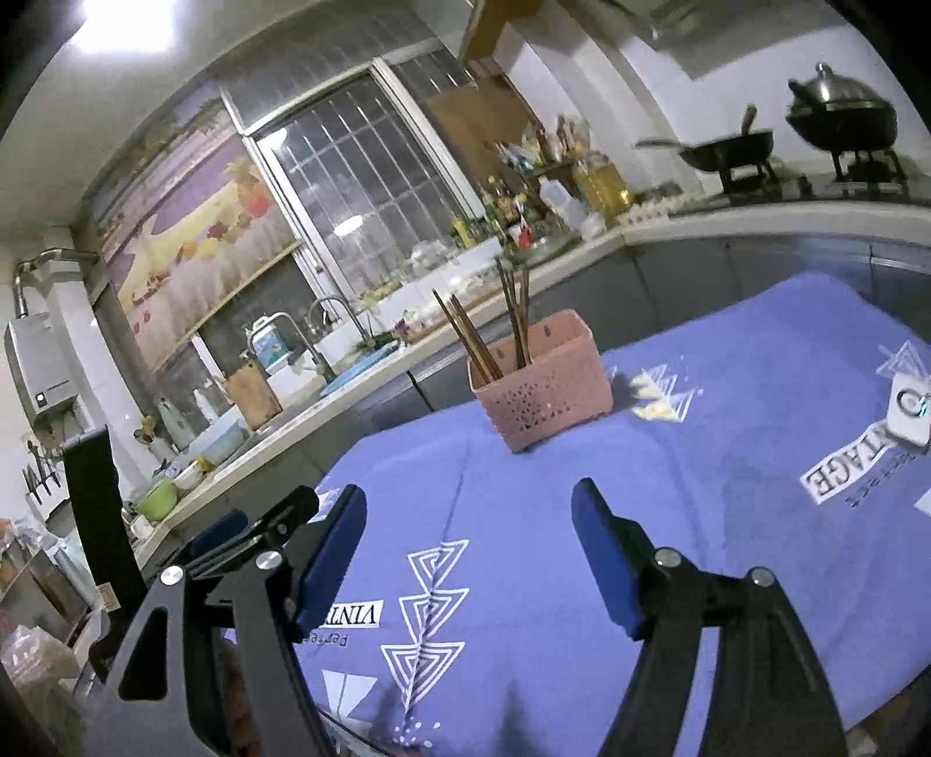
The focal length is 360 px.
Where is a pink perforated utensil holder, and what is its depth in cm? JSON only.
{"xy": [564, 387], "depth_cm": 43.1}
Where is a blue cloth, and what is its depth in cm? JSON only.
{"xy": [518, 666], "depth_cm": 22.2}
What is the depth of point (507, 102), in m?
1.28
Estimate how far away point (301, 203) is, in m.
1.34
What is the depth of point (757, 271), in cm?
53.2
